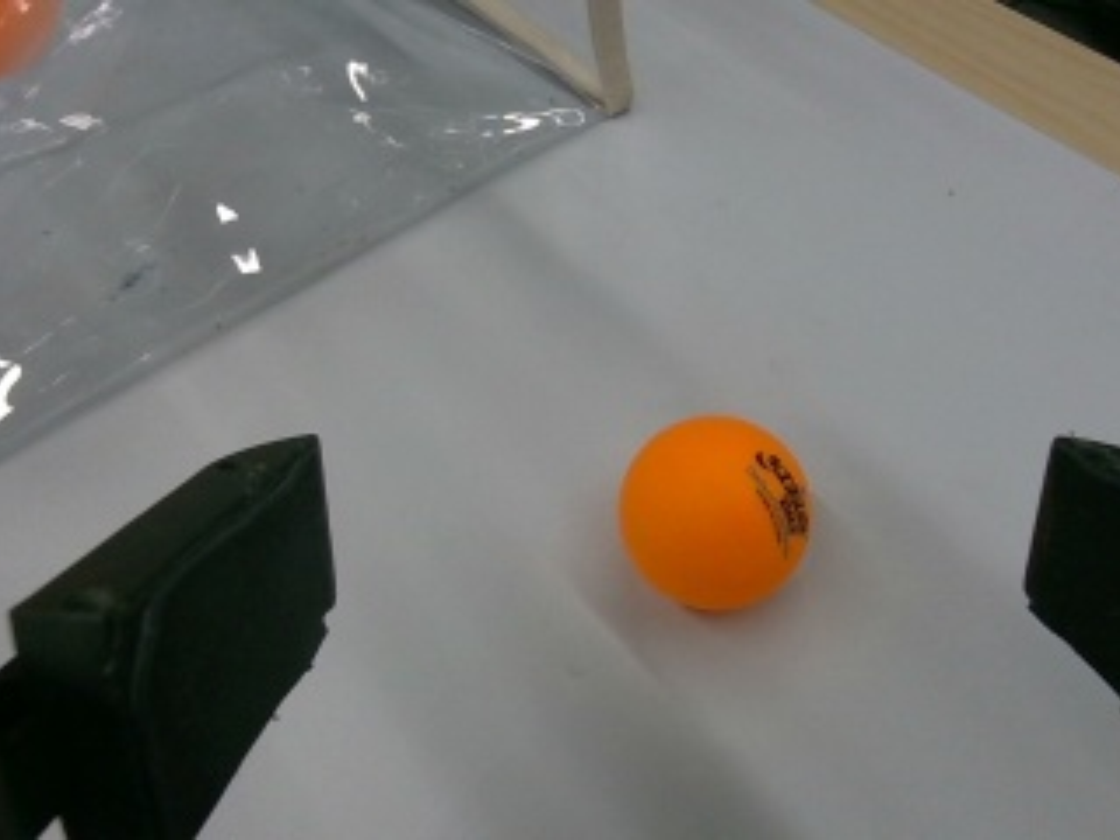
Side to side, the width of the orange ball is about 3.7 cm.
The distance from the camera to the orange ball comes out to 14.2 cm.
